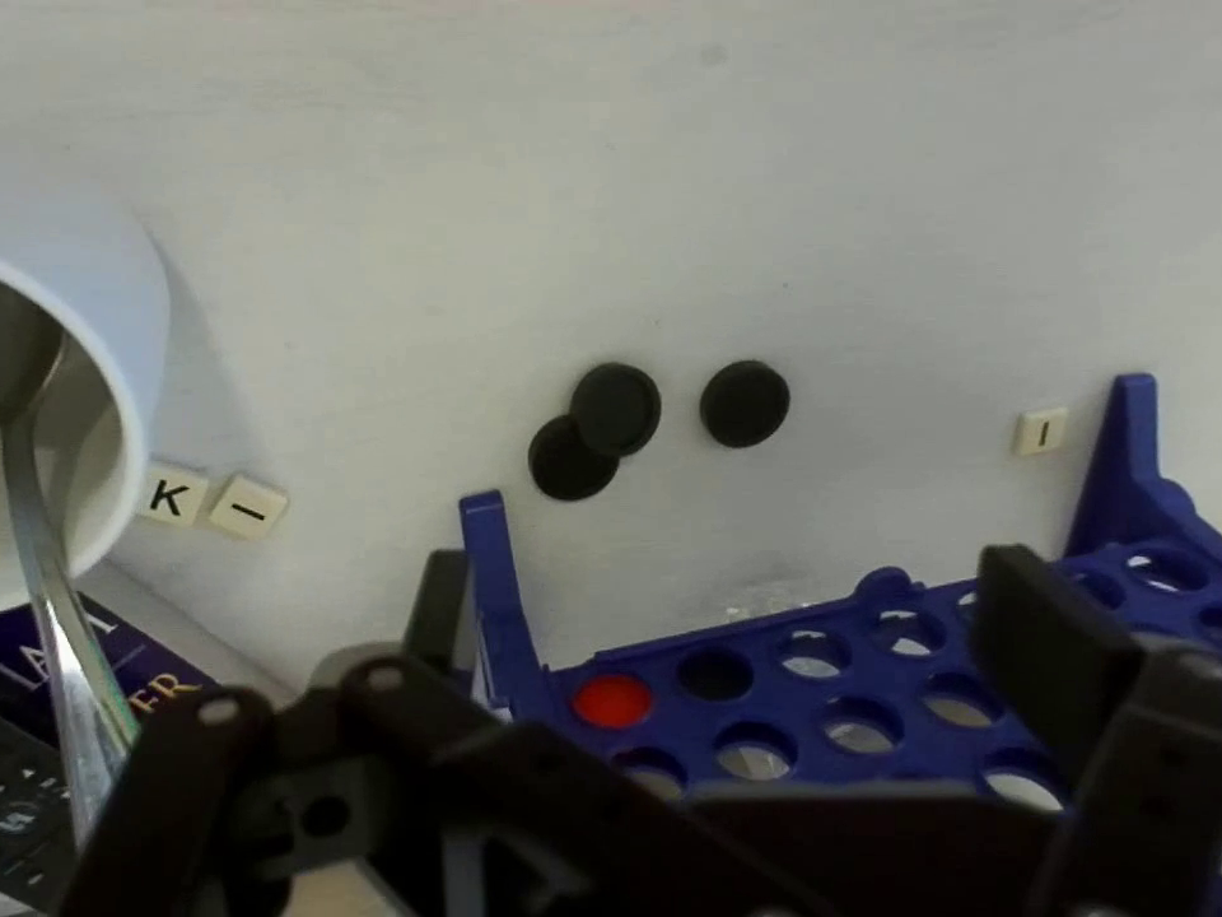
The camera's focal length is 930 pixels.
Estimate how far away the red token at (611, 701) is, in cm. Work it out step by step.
True span ≈ 2.6 cm
Endpoints: (572, 701), (652, 701)
Apparent span = 652 − 572 = 80 px
Depth = focal length × true span ÷ apparent span = 930 × 2.6 ÷ 80 = 30.2 cm
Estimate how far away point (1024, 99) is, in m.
0.292
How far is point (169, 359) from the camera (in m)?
0.267
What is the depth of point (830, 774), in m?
0.271
